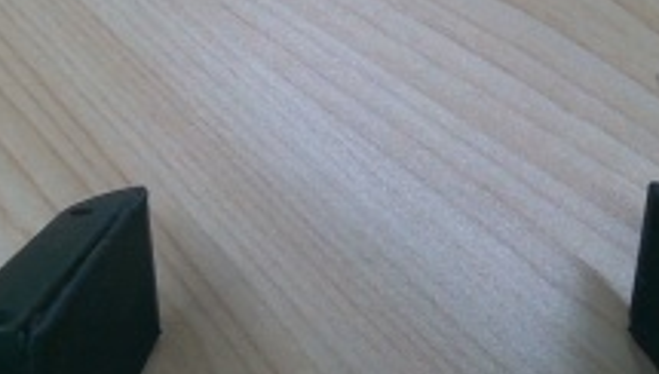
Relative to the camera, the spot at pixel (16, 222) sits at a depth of 4.5 inches.
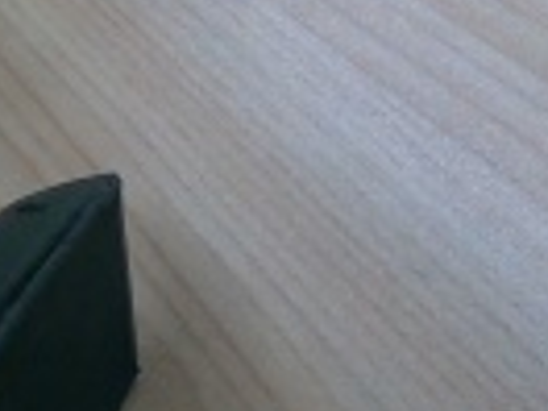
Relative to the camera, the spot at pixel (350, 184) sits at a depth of 4.5 inches.
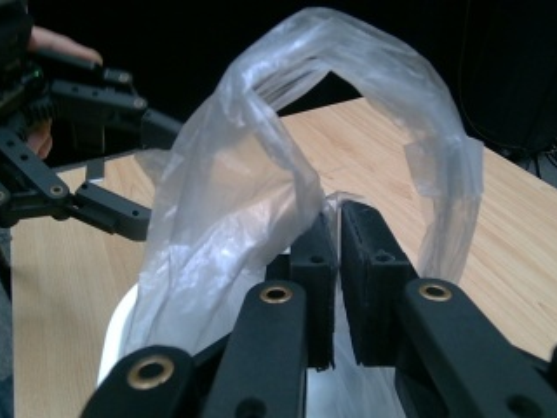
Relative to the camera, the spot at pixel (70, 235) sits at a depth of 16.0 inches.
